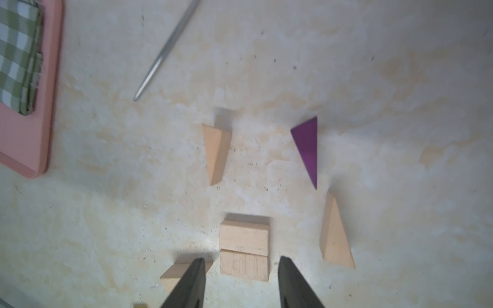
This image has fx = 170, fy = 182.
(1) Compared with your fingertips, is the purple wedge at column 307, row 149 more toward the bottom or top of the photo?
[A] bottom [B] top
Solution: B
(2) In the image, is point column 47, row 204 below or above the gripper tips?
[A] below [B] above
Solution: B
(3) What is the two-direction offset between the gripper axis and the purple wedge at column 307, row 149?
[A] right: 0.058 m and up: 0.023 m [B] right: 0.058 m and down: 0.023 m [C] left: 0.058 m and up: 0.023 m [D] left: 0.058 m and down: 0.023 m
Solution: A
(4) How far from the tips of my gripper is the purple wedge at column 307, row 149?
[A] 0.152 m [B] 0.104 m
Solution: B
